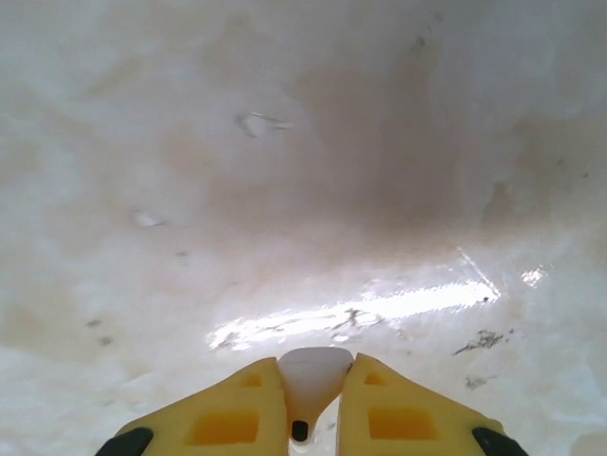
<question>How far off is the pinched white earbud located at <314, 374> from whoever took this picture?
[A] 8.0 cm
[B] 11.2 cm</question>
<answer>A</answer>
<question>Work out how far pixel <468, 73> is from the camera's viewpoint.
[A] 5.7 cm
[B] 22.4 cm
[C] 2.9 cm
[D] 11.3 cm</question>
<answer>D</answer>
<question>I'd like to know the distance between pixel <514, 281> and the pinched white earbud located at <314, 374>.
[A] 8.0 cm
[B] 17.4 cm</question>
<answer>A</answer>
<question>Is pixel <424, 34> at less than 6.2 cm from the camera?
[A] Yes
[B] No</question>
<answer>B</answer>
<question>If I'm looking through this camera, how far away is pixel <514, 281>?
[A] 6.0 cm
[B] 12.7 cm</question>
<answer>B</answer>
